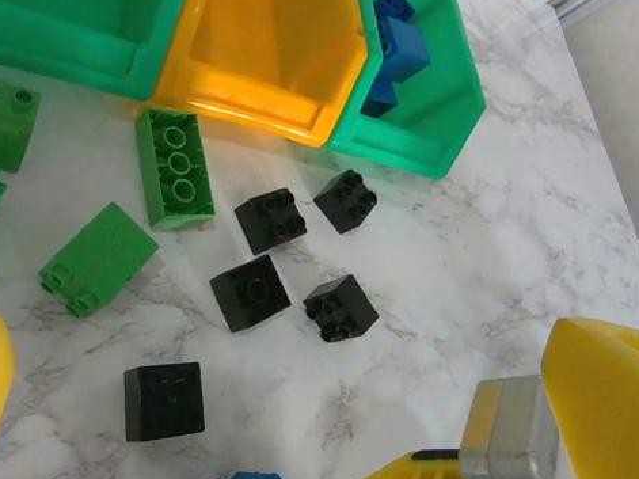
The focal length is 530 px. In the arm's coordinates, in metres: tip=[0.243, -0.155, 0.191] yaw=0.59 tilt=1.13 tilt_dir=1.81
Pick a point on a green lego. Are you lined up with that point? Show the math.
Green lego: pixel (113, 247)
Where the gripper would land, going straight down: (32, 407)
Error right in the image ≈ 0.013 m
Error up in the image ≈ 0.067 m
Image right, in the arm's axes = (cos(yaw), sin(yaw)) = (cos(0.59), sin(0.59)) = (0.831, 0.556)
Image up, in the arm's axes = (-sin(yaw), cos(yaw)) = (-0.556, 0.831)
Move = error right * image right + error up * image up = 0.013 * (0.831, 0.556) + 0.067 * (-0.556, 0.831) = (-0.026, 0.063) m
New position = tip + move = (0.243, -0.155) + (-0.026, 0.063) = (0.217, -0.092) m
Length of the move = sqrt((-0.026)^2 + 0.063^2) = 0.068 m
Lined up (within 0.02 m)? 0.068 >= 0.02, so no
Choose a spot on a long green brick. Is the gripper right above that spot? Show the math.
Long green brick: pixel (179, 198)
Where the gripper would land, going straight down: (32, 407)
Error right in the image ≈ 0.052 m
Error up in the image ≈ 0.111 m
Image right, in the arm's axes = (cos(yaw), sin(yaw)) = (cos(0.59), sin(0.59)) = (0.831, 0.556)
Image up, in the arm's axes = (-sin(yaw), cos(yaw)) = (-0.556, 0.831)
Move = error right * image right + error up * image up = 0.052 * (0.831, 0.556) + 0.111 * (-0.556, 0.831) = (-0.019, 0.121) m
New position = tip + move = (0.243, -0.155) + (-0.019, 0.121) = (0.224, -0.034) m
Length of the move = sqrt((-0.019)^2 + 0.121^2) = 0.122 m
Lined up (within 0.02 m)? 0.122 >= 0.02, so no
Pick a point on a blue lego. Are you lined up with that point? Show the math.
Blue lego: pixel (404, 49)
Where the gripper would land, going straight down: (32, 407)
Error right in the image ≈ 0.186 m
Error up in the image ≈ 0.245 m
Image right, in the arm's axes = (cos(yaw), sin(yaw)) = (cos(0.59), sin(0.59)) = (0.831, 0.556)
Image up, in the arm's axes = (-sin(yaw), cos(yaw)) = (-0.556, 0.831)
Move = error right * image right + error up * image up = 0.186 * (0.831, 0.556) + 0.245 * (-0.556, 0.831) = (0.018, 0.307) m
New position = tip + move = (0.243, -0.155) + (0.018, 0.307) = (0.261, 0.152) m
Length of the move = sqrt(0.018^2 + 0.307^2) = 0.308 m
Lined up (within 0.02 m)? 0.308 >= 0.02, so no
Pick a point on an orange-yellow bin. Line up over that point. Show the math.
Orange-yellow bin: pixel (269, 46)
Where the gripper would land, going straight down: (32, 407)
Error right in the image ≈ 0.111 m
Error up in the image ≈ 0.256 m
Image right, in the arm's axes = (cos(yaw), sin(yaw)) = (cos(0.59), sin(0.59)) = (0.831, 0.556)
Image up, in the arm's axes = (-sin(yaw), cos(yaw)) = (-0.556, 0.831)
Move = error right * image right + error up * image up = 0.111 * (0.831, 0.556) + 0.256 * (-0.556, 0.831) = (-0.050, 0.274) m
New position = tip + move = (0.243, -0.155) + (-0.050, 0.274) = (0.193, 0.119) m
Length of the move = sqrt((-0.050)^2 + 0.274^2) = 0.279 m
Lined up before moving (within 0.02 m)? 0.279 >= 0.02, so no
